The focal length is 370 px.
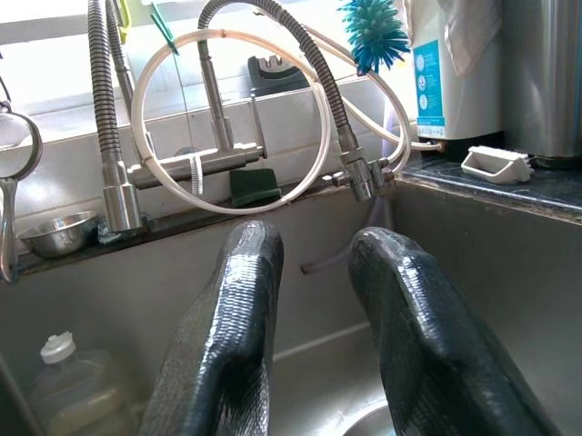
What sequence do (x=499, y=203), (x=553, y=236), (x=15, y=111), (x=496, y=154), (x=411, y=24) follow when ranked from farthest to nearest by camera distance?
(x=411, y=24), (x=15, y=111), (x=496, y=154), (x=499, y=203), (x=553, y=236)

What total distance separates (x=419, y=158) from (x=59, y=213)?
19.22 inches

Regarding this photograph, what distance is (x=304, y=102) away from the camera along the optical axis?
52.4 centimetres

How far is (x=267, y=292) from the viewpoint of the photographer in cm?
6.7

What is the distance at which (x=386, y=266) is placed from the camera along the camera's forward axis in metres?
0.079

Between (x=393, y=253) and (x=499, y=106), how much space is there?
1.452 ft

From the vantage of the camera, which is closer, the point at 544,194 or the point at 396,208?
the point at 544,194

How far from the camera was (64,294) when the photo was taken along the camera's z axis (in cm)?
41.7

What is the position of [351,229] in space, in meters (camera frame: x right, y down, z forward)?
(0.078, 0.018, 0.521)

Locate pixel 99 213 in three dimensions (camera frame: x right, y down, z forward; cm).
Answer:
(-25.8, -0.5, 46.8)

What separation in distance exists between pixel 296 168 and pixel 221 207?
127 mm

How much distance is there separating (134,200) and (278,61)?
0.373 meters

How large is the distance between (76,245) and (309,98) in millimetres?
361

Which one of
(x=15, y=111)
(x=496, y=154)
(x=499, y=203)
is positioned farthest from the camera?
(x=15, y=111)

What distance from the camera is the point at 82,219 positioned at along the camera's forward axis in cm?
45.6

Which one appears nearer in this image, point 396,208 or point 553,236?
point 553,236

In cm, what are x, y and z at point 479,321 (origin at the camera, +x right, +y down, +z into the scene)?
(3.1, 1.8, 6.2)

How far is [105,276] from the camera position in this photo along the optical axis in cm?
42.7

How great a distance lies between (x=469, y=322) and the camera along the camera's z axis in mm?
61

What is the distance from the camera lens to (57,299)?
1.363 ft

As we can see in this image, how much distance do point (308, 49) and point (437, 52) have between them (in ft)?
0.620

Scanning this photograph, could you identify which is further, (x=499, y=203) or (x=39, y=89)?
(x=39, y=89)

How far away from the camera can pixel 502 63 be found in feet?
1.374
